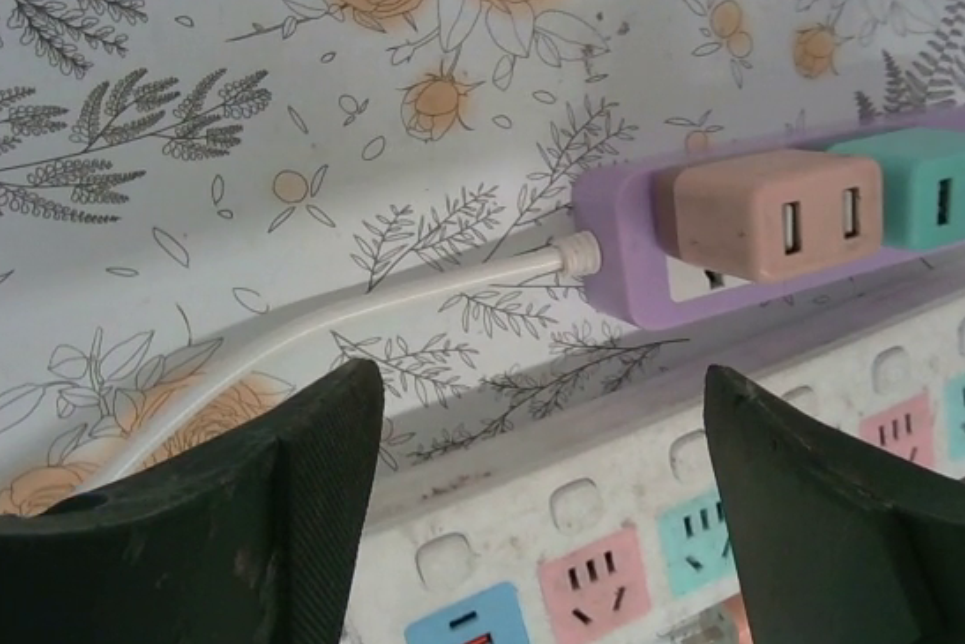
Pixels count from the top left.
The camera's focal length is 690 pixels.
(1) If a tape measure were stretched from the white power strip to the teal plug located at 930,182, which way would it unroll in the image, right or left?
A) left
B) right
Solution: B
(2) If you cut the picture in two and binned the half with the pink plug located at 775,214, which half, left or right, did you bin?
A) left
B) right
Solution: B
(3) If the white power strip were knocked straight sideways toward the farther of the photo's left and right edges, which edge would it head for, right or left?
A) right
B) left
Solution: B
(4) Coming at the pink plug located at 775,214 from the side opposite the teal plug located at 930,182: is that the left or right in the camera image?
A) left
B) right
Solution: A
